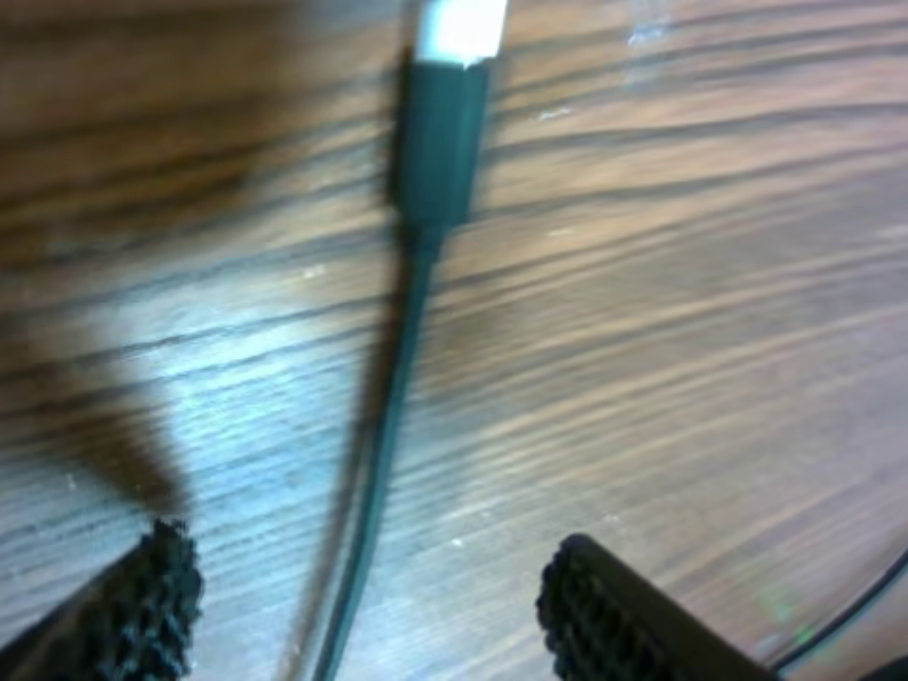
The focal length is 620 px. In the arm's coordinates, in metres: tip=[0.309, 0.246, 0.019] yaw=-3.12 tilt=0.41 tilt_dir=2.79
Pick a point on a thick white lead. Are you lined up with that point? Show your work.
Thick white lead: pixel (460, 31)
Spot straight below the gripper: (341, 469)
Offset right in the image ≈ 0.018 m
Offset up in the image ≈ 0.072 m
Image right, in the arm's axes = (cos(yaw), sin(yaw)) = (cos(-3.12), sin(-3.12)) = (-1.000, -0.022)
Image up, in the arm's axes = (-sin(yaw), cos(yaw)) = (0.022, -1.000)
Move = offset right × image right + offset up × image up = 0.018 × (-1.000, -0.022) + 0.072 × (0.022, -1.000) = (-0.016, -0.072) m
Target = tip + move = (0.309, 0.246) + (-0.016, -0.072) = (0.293, 0.174) m
Distance to move = √((-0.016)² + (-0.072)²) = 0.074 m
Lined up (within 0.02 m)? 0.074 ≥ 0.02, so no
